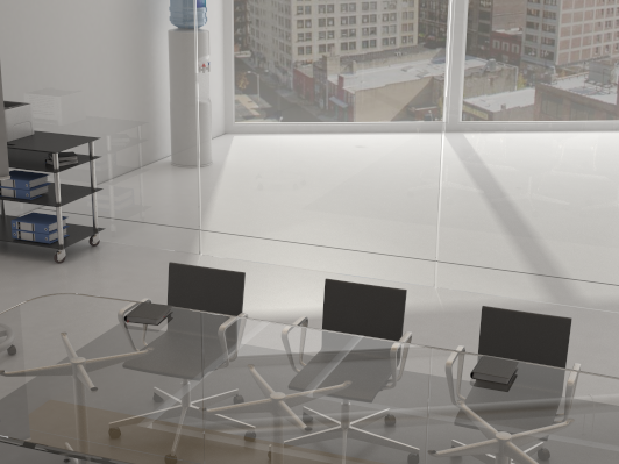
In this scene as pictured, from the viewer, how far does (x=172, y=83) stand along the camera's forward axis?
774 cm

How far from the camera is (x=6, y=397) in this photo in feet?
13.3

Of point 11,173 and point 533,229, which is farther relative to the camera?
point 11,173

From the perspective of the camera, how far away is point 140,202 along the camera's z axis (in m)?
8.13

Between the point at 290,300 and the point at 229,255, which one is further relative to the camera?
the point at 229,255

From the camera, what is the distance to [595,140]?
21.9ft

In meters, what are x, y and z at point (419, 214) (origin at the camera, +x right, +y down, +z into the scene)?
(0.78, -0.12, 7.29)

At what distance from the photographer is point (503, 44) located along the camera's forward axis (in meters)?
6.75

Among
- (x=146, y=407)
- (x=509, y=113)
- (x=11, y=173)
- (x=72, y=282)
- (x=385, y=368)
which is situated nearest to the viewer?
(x=146, y=407)

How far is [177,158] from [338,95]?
1.40m

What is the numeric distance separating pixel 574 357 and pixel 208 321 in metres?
2.54

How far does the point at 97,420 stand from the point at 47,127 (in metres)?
4.82

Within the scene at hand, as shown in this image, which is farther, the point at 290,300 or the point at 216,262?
the point at 216,262

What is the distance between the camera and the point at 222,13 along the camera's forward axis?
7.44 meters

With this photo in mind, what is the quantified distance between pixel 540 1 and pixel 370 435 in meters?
3.83

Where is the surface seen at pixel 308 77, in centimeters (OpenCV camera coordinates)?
(0, -109, 733)

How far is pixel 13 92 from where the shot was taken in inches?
326

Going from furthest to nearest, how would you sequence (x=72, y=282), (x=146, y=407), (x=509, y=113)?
(x=72, y=282), (x=509, y=113), (x=146, y=407)

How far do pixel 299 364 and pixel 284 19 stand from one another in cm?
358

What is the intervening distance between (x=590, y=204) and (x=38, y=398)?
411 centimetres

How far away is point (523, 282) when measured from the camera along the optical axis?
7130 mm

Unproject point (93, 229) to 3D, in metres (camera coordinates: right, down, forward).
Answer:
(-1.67, -0.02, 8.19)

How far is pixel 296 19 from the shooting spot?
7245mm
